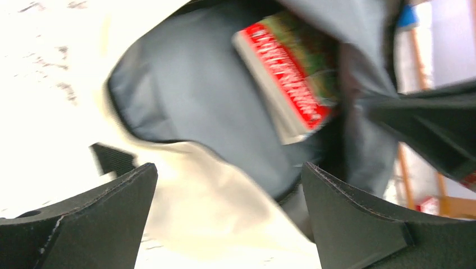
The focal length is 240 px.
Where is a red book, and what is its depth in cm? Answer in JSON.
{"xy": [286, 78], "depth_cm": 27.0}
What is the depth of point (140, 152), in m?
0.217
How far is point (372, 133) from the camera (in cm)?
26.1
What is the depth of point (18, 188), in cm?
19.4
